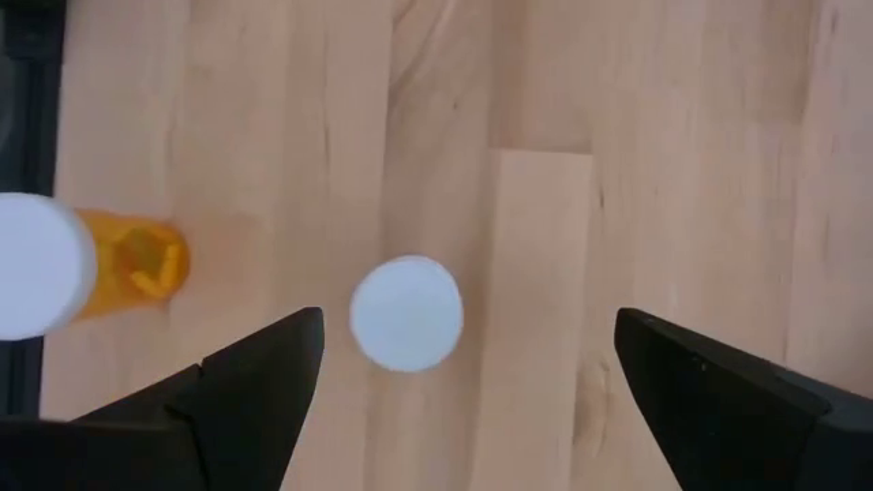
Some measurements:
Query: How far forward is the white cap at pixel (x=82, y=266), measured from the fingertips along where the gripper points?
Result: Roughly 2.7 centimetres.
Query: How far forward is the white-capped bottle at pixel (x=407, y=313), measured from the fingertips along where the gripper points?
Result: Roughly 1.7 centimetres.
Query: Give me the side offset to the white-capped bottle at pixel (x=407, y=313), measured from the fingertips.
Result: Left by 1.8 centimetres.
